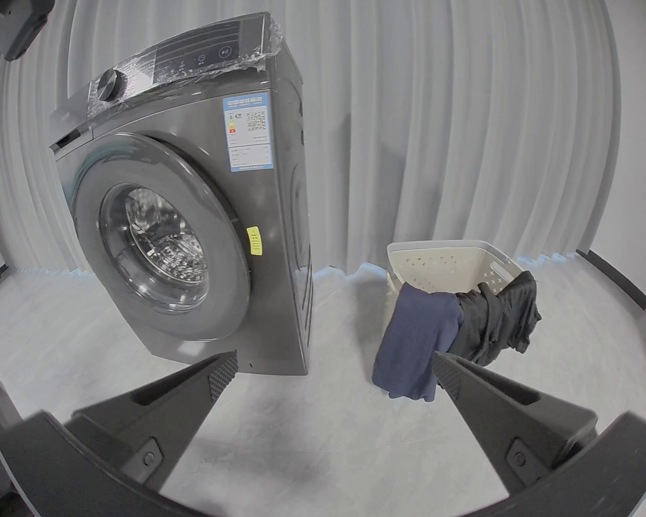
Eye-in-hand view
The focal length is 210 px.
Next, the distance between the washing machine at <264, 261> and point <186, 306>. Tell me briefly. ~25.4 cm
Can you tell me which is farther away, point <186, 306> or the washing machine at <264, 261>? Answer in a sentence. Point <186, 306> is deeper.
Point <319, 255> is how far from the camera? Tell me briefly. Maybe 104.6 cm.
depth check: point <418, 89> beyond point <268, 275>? yep
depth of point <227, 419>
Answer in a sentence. I'd say 49.9 cm.
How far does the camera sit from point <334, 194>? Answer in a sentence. It's about 90.8 cm away.
